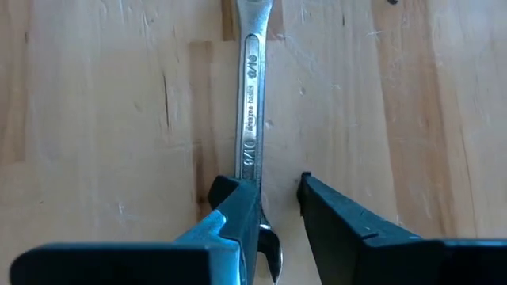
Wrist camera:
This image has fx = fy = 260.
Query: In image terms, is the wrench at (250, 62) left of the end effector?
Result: yes
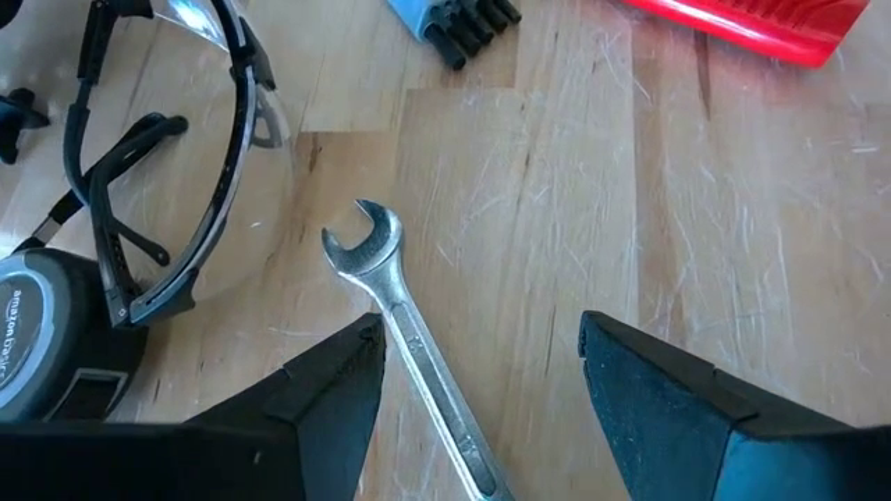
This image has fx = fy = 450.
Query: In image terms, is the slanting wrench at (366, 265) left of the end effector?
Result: yes
